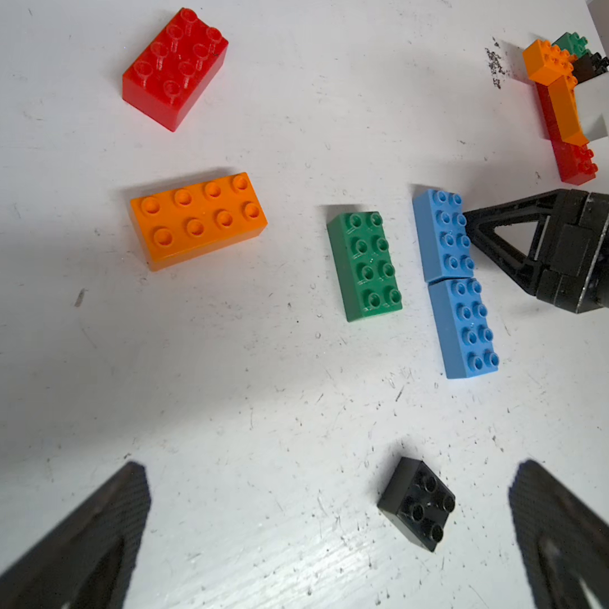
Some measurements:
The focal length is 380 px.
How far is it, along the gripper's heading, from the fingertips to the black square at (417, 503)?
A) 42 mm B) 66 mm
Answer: B) 66 mm
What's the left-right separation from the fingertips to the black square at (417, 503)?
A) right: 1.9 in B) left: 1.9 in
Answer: A) right: 1.9 in
